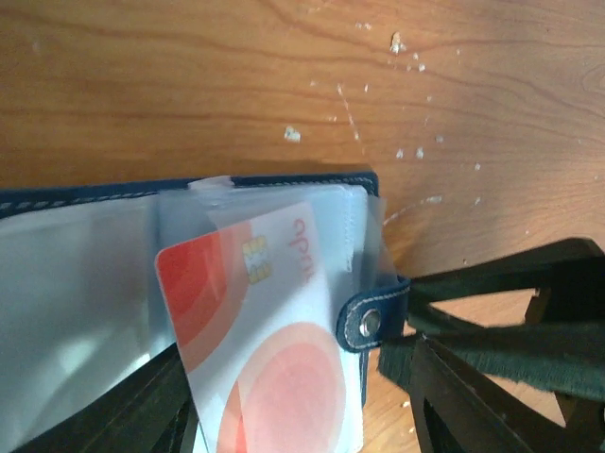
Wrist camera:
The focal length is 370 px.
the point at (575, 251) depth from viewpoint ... 13.7 cm
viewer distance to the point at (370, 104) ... 13.6 cm
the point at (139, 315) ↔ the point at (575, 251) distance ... 15.2 cm
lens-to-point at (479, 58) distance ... 16.6 cm
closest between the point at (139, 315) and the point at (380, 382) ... The point at (139, 315)
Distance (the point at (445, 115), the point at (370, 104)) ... 4.6 cm
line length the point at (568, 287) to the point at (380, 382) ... 8.9 cm
